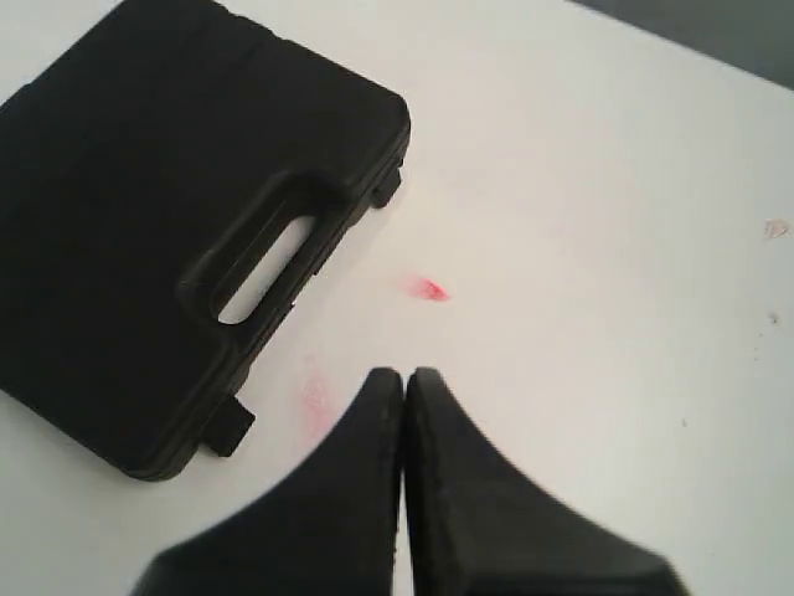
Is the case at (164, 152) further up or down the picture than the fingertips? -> up
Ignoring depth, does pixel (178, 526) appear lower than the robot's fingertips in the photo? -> yes
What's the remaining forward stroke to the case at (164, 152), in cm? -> 27.9
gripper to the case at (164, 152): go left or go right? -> left
